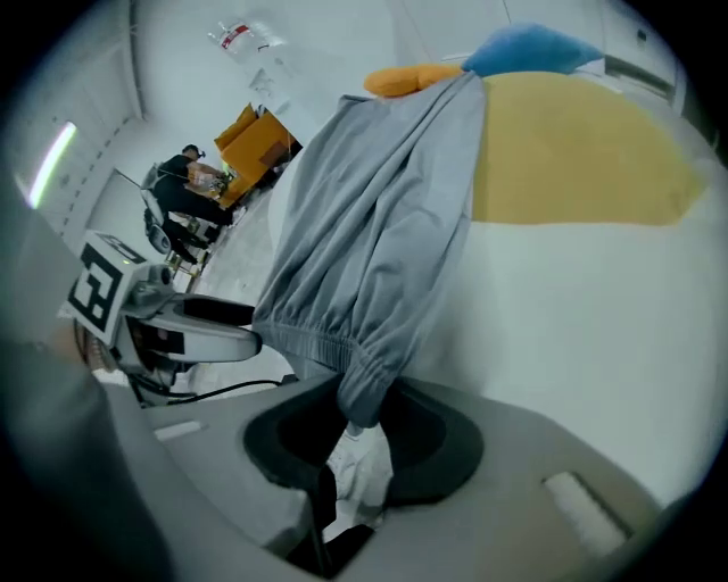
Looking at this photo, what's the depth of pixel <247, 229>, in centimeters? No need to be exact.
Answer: 124 cm
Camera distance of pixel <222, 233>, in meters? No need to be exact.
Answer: 2.10 m
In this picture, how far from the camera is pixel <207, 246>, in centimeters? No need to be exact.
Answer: 225 cm
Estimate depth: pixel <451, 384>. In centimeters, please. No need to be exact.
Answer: 7 cm
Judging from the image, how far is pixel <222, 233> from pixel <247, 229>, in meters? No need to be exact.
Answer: 1.47 m
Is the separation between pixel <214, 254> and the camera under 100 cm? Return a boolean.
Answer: false
